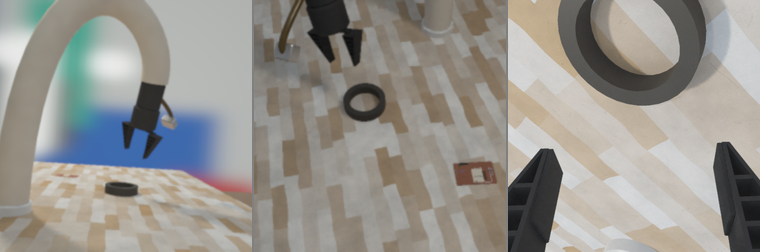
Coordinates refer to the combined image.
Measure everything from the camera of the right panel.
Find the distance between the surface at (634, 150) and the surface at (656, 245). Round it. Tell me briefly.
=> It's about 17 cm.
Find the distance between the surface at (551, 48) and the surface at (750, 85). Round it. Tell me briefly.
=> It's about 17 cm.
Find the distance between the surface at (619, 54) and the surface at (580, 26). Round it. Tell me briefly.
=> It's about 4 cm.
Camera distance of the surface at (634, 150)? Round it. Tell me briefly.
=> I'd say 33 cm.
